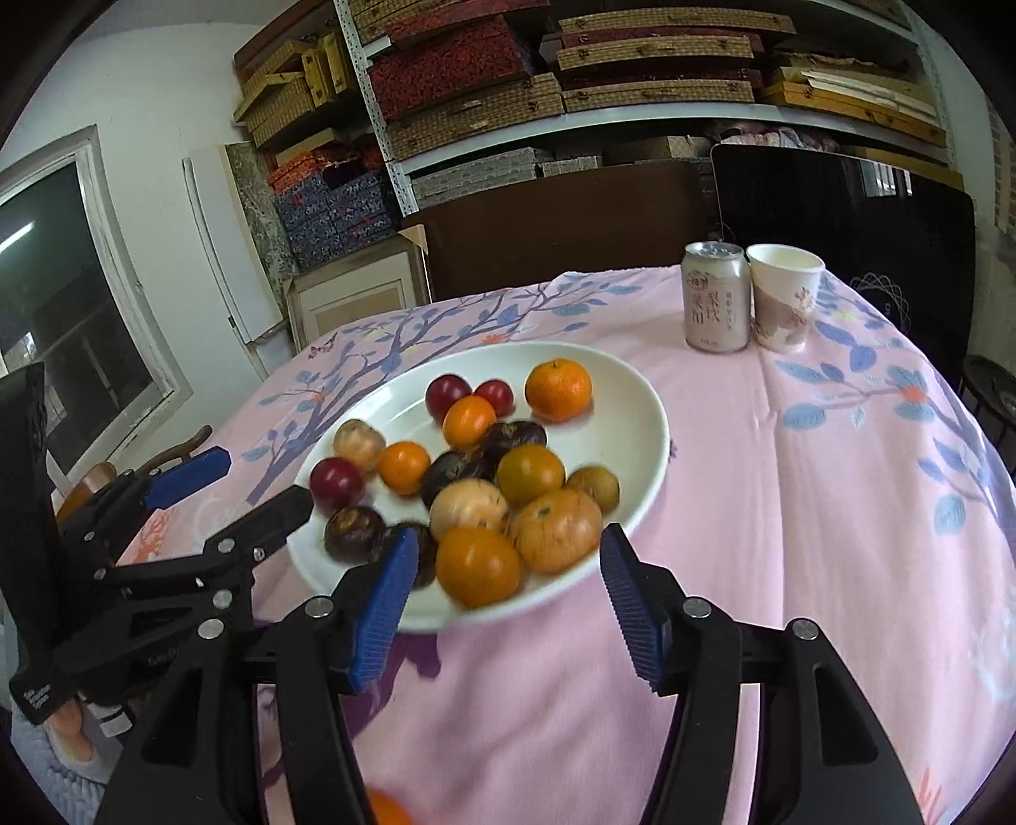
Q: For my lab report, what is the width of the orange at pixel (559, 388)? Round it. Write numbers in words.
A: five centimetres
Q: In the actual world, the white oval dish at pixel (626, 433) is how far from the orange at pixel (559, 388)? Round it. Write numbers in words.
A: five centimetres
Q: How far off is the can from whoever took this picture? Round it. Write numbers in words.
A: twenty-seven centimetres
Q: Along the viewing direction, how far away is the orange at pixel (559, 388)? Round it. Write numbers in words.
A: twenty-six centimetres
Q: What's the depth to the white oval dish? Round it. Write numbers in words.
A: twenty-four centimetres
